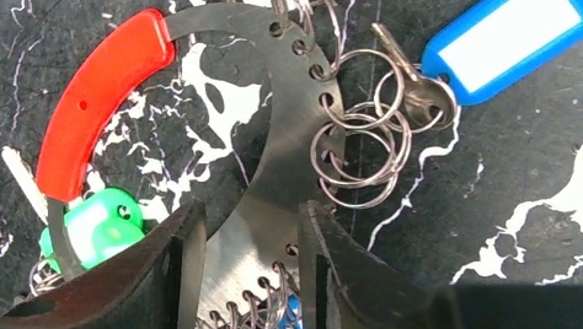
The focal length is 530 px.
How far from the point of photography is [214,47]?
6.15 inches

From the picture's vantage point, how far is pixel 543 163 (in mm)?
140

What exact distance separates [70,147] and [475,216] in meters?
0.131

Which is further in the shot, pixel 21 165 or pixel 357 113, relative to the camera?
pixel 21 165

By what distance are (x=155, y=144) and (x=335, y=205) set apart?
2.45 inches

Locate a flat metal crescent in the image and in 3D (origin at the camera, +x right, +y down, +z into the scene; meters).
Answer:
(276, 130), at (-0.005, -0.010, 0.159)

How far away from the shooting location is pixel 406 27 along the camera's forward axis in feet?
0.455

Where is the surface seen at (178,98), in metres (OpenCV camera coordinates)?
(-0.035, -0.021, 0.166)

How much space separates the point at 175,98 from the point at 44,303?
0.098m

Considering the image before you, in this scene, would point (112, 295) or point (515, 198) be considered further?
point (515, 198)

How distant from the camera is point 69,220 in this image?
0.630 ft

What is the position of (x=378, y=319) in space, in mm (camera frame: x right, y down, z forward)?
(10, 19, 65)

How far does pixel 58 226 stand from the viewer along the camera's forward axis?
196 mm

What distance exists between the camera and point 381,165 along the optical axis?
6.05 inches

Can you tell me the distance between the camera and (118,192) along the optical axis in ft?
0.604

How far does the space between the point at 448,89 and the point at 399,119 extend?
16 mm

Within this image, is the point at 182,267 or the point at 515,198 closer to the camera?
the point at 182,267

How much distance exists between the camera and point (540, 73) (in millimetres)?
133
